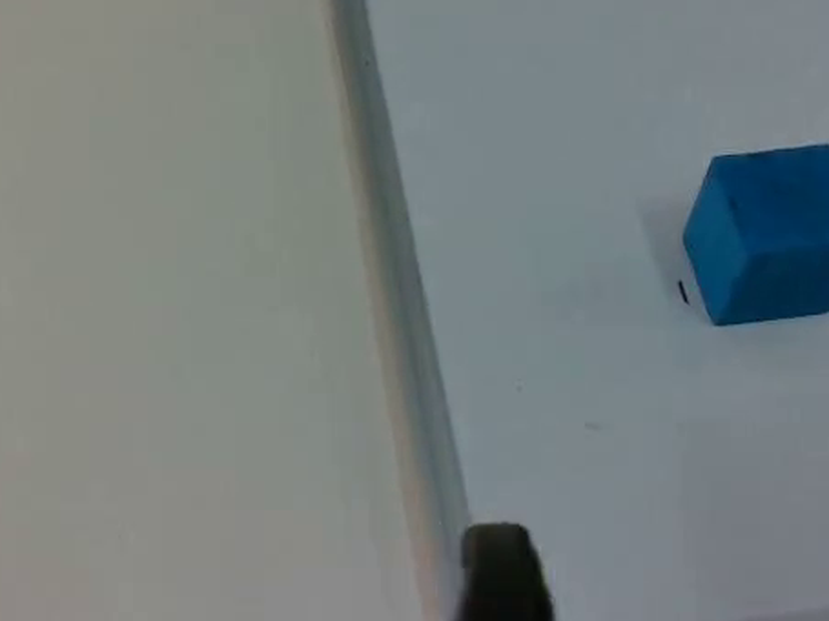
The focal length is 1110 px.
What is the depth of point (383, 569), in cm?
39.3
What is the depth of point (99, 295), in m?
0.465
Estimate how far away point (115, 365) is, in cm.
44.4
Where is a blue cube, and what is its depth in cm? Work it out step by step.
Pixel: (778, 234)
Opposite edges: (768, 151), (788, 318)
Span in pixels = √((788 − 768)² + (318 − 151)²) = 168 px
Real span ≈ 6.7 cm
Distance = focal length × real span ÷ span in pixels = 1110 × 6.7 ÷ 168 = 44.3 cm
